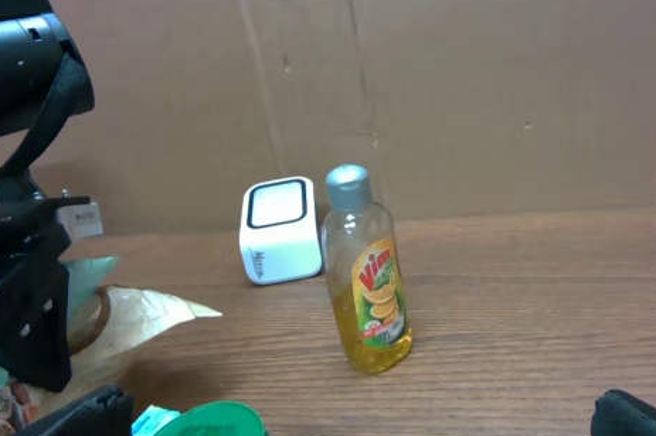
> Left or right: which way must the jaws travel to line up with the yellow bottle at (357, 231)?
left
> Compute the depth of the yellow bottle in camera coordinates. Roughly is fine. Don't use digits.
thirty-three centimetres
